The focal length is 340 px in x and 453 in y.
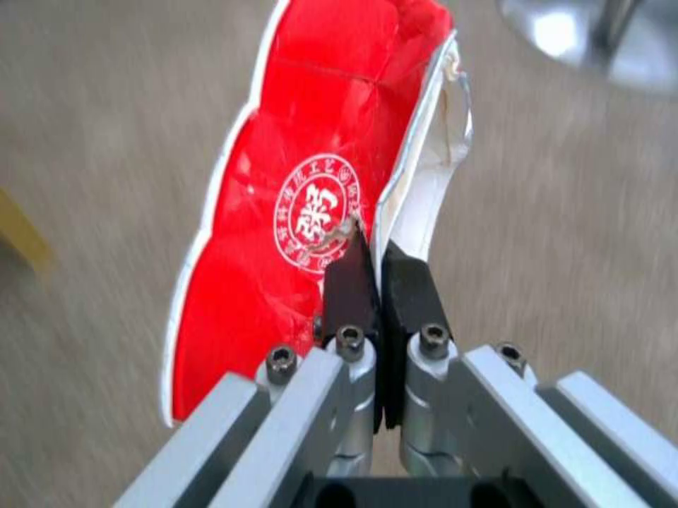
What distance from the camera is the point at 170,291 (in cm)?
44.2
